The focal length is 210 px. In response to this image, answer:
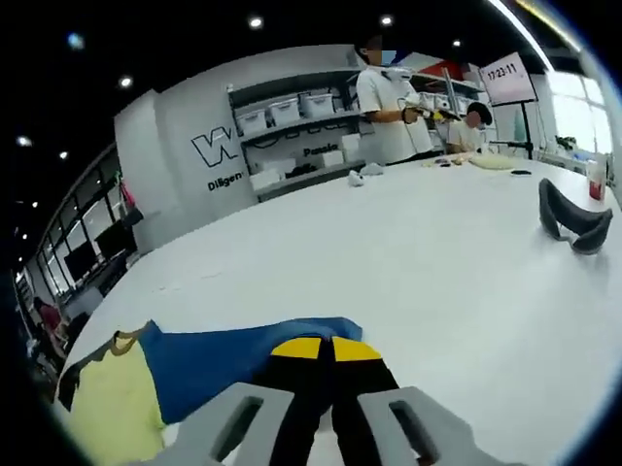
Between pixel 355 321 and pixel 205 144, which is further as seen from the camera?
pixel 205 144

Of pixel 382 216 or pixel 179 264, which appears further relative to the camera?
pixel 179 264

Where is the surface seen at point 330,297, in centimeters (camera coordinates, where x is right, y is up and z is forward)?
(1.0, -6.6, 24.3)

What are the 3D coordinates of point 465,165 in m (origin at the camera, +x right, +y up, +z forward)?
(0.640, 0.352, 0.714)

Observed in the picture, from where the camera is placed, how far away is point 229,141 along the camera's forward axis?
2.117 m

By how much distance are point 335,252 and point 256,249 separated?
0.199m

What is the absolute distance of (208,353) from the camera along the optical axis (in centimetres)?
18.6

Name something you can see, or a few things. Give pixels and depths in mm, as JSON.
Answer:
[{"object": "blue sleeve", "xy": [238, 360], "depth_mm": 170}]

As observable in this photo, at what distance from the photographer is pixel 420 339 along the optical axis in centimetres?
15.6

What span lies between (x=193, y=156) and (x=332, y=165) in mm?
1735

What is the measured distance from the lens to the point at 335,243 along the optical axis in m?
0.369

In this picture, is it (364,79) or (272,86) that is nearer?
(364,79)

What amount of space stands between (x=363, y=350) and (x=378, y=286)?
15.9 centimetres

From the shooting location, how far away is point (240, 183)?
7.697ft

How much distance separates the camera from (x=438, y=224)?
0.328 meters

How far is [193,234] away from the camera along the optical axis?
2.651 ft

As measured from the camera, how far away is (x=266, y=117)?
69.57 inches

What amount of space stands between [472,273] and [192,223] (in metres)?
2.819
